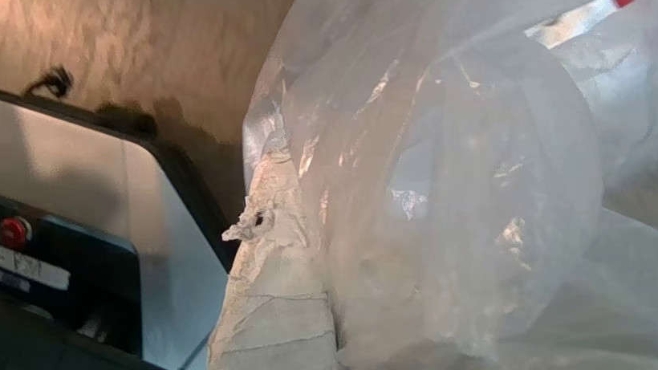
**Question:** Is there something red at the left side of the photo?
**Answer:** Yes, a small round red part

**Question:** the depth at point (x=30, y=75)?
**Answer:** 73.6 cm, roughly.

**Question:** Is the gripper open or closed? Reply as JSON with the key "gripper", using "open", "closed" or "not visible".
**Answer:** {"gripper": "not visible"}

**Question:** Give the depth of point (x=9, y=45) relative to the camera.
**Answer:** 73.5 cm or so.

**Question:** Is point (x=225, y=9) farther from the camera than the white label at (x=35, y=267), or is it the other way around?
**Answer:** Farther: point (x=225, y=9)

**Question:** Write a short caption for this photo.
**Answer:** Crinkled clear plastic beside a grey case-like object

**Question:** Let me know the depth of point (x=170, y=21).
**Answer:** Somewhere near 70.7 cm.

